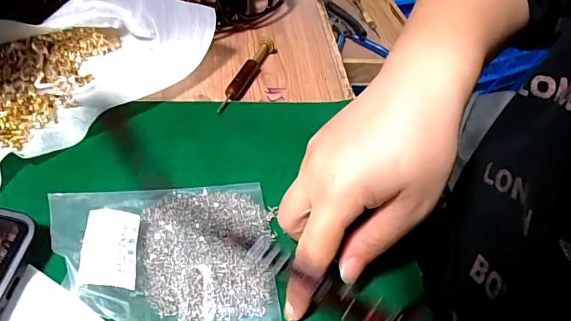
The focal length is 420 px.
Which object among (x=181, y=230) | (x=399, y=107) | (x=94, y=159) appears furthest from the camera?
(x=94, y=159)

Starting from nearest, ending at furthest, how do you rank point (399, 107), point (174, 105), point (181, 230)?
point (399, 107), point (181, 230), point (174, 105)

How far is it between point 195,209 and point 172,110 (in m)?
0.10

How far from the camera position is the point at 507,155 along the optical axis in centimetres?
28.1

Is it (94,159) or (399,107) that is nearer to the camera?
(399,107)

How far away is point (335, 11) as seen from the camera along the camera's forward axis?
24.68 inches

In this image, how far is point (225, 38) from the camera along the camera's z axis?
15.93 inches

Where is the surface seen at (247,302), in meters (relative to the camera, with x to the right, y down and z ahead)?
(-0.022, 0.080, 0.249)

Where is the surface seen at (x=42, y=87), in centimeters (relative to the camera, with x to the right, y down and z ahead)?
(-20.5, -6.1, 34.0)

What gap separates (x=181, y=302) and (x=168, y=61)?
0.744 feet

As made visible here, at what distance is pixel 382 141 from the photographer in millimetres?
221

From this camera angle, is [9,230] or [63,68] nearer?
[9,230]

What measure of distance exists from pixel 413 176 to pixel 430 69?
2.59 inches

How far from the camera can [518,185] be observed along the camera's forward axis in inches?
10.65

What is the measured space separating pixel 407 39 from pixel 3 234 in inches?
10.48

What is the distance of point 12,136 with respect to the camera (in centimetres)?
30.0

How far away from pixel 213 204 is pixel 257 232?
0.115 ft

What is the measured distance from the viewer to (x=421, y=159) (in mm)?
217

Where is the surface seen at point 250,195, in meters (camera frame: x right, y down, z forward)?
(-0.024, 0.023, 0.292)

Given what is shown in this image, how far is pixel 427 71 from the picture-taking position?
9.36 inches

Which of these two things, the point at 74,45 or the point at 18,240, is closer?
the point at 18,240

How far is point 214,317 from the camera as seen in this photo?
24.2 cm

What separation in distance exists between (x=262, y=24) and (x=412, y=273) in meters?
0.28
